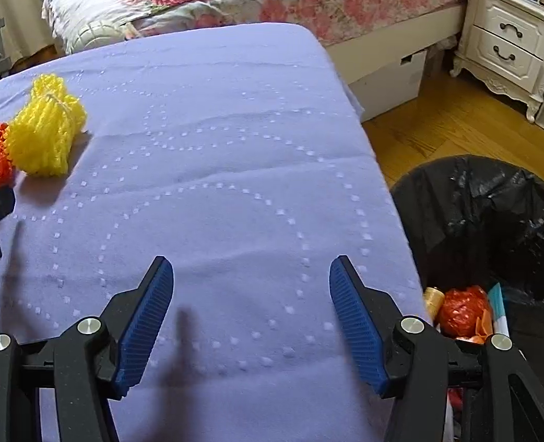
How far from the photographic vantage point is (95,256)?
145 mm

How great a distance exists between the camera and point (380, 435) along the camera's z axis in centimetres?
9.5

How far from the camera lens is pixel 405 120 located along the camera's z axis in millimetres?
1185

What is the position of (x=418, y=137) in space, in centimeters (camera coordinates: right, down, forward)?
(57.2, -30.8, 112.7)

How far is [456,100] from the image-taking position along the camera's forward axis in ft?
4.16

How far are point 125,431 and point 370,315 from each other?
101 mm

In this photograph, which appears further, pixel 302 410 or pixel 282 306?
pixel 282 306

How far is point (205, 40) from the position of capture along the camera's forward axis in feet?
0.96

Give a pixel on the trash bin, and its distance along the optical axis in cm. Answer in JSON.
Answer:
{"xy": [512, 242], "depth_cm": 27.7}

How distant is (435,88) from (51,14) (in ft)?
5.34

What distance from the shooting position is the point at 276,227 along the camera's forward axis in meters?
0.15

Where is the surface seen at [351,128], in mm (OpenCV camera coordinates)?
(50, -57, 193)

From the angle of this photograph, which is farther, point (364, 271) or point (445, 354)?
point (364, 271)

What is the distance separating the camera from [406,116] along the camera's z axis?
120.3 cm

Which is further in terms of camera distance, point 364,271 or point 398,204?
point 398,204

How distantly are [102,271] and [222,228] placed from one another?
63mm

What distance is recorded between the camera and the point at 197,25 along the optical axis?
0.49 metres

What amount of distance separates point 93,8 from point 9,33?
2.34 meters
